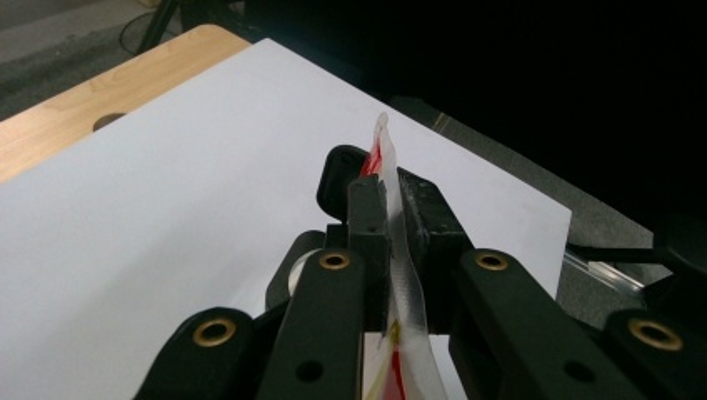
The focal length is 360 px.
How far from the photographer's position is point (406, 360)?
8.0cm

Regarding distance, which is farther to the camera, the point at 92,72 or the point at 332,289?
the point at 92,72

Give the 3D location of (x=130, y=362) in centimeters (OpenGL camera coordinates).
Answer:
(-16.5, -12.0, -26.6)

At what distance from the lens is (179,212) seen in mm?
346

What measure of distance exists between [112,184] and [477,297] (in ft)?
1.243

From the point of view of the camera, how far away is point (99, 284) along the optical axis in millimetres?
292

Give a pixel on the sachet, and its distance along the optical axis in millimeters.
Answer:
(407, 292), 85 millimeters

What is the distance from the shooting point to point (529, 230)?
0.441 meters

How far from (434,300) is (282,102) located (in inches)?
16.84

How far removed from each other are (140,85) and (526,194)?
515mm

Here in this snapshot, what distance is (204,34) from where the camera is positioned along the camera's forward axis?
21.42 inches

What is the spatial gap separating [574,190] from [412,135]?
142.0 cm

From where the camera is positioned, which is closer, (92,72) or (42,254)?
(42,254)

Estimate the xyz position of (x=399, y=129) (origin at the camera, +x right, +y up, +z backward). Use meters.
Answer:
(0.062, 0.097, -0.493)

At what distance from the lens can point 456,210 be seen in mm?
431

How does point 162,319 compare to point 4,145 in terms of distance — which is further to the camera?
point 4,145

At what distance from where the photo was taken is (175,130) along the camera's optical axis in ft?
1.319

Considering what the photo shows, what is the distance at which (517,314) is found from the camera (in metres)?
0.061
